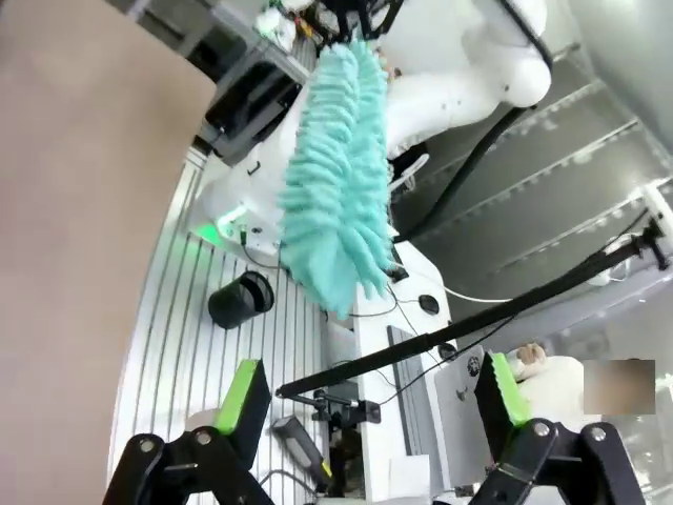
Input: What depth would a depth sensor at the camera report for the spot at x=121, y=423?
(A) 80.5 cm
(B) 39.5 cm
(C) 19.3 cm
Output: B
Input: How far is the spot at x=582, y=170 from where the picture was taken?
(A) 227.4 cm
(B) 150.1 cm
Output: A
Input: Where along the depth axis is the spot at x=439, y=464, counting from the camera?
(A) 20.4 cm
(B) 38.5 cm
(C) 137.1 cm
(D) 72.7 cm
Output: D
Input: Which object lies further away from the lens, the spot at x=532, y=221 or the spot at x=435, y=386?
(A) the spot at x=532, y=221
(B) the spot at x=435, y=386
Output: A
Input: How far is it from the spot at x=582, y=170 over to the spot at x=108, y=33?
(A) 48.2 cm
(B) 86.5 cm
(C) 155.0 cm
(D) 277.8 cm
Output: D
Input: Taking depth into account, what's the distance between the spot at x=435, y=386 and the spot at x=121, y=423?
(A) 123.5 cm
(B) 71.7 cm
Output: B
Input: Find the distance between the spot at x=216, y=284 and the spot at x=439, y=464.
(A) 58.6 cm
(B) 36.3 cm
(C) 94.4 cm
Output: A
